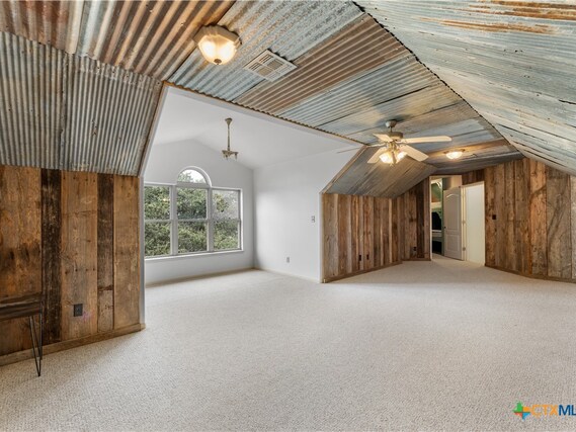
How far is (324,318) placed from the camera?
367 cm

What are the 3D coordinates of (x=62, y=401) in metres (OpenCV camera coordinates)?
(-1.67, 1.37, 1.96)

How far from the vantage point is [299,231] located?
20.0ft

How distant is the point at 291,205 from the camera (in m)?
6.26

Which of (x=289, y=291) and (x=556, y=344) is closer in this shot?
(x=556, y=344)

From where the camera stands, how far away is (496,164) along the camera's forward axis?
676cm

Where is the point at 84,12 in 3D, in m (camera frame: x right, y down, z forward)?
(-1.15, -1.15, 1.50)

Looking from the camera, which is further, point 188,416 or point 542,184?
point 542,184

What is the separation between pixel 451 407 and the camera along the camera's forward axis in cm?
198

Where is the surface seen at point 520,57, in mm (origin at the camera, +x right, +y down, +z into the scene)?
(1291, -885, 1601)

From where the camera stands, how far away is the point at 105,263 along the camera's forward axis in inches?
119

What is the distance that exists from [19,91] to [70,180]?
1020mm

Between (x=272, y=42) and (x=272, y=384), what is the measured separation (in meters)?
2.56

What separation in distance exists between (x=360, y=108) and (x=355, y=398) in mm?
2800

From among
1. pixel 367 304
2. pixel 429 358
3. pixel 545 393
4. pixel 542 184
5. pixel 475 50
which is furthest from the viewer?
pixel 542 184

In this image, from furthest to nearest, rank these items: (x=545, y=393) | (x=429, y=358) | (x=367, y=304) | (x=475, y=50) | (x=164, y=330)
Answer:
1. (x=367, y=304)
2. (x=164, y=330)
3. (x=429, y=358)
4. (x=545, y=393)
5. (x=475, y=50)

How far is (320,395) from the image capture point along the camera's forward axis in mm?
2080

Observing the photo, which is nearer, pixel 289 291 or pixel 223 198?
pixel 289 291

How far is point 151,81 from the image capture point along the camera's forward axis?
2318 millimetres

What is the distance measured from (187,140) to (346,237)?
409 cm

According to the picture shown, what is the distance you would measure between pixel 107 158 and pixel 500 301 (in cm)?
573

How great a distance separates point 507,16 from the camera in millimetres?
1263

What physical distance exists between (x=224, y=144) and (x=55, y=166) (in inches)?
143
